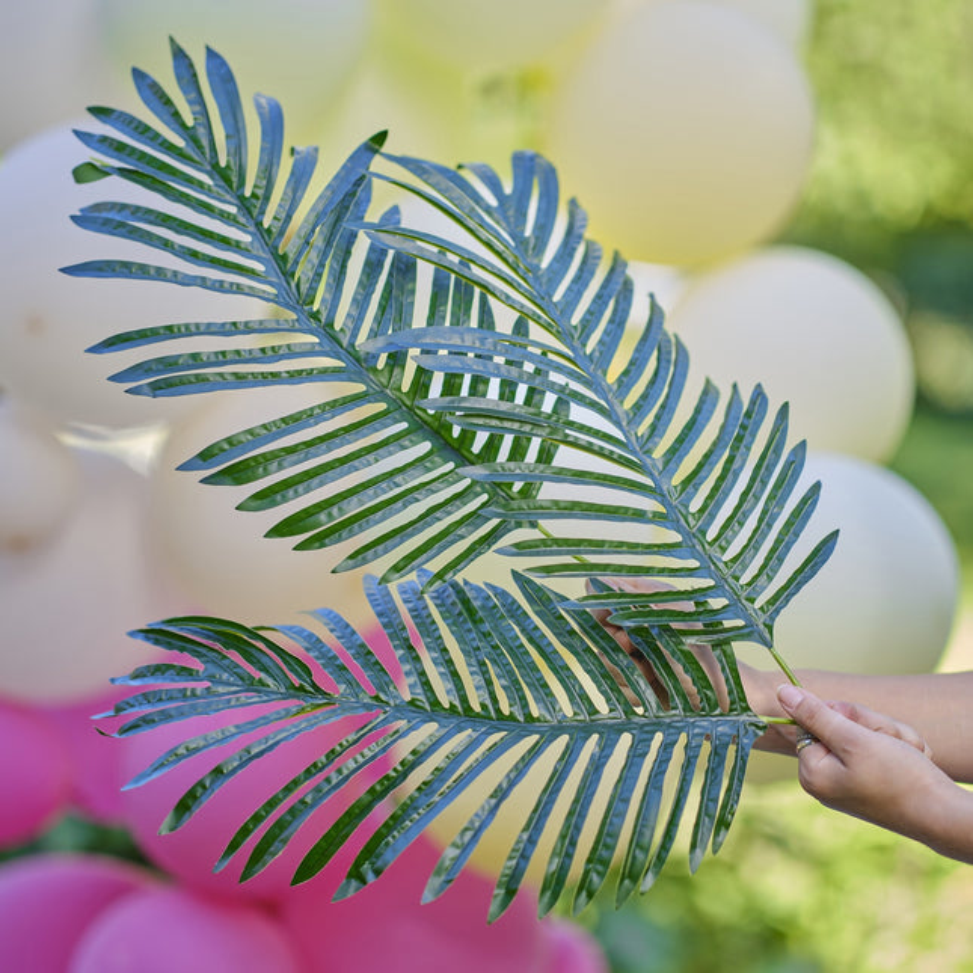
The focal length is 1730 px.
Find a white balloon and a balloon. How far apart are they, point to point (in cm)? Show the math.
White balloon: pixel (804, 346), depth ≈ 176.6 cm
Balloon: pixel (225, 804), depth ≈ 162.9 cm
Difference across the image ≈ 72.4 cm
Depth difference = 176.6 − 162.9 = 13.7 cm
Total distance = √(difference across the image² + depth difference²) = √(72.4² + 13.7²) = 73.7 cm
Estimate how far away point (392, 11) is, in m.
1.742
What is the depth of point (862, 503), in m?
1.633
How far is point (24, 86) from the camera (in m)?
1.651
